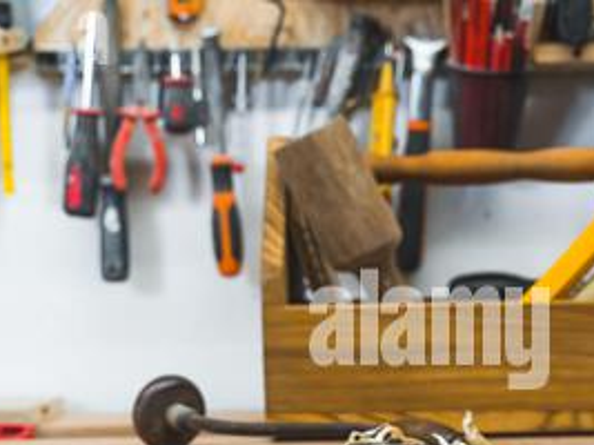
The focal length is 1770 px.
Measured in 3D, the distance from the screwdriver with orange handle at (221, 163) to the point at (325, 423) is 0.38 m.
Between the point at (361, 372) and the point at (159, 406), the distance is 0.16 m.
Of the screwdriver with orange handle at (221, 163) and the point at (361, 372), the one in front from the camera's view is the point at (361, 372).
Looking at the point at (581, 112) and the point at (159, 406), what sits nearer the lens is the point at (159, 406).
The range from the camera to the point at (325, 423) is 1.39 m.
